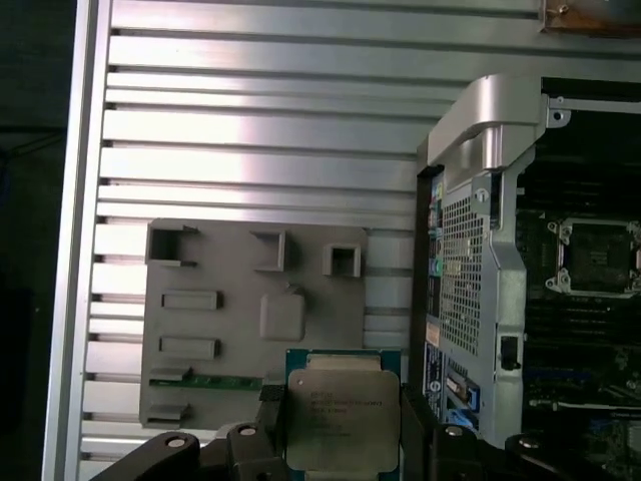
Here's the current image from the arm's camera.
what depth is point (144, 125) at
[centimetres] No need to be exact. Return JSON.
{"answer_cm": 41}
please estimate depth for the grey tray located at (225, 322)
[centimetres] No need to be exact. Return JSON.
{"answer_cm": 40}
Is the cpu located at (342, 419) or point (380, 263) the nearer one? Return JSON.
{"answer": "cpu located at (342, 419)"}
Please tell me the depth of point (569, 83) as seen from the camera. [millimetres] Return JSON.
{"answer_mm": 240}
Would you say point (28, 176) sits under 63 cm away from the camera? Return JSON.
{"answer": false}
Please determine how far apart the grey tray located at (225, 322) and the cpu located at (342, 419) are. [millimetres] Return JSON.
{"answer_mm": 266}
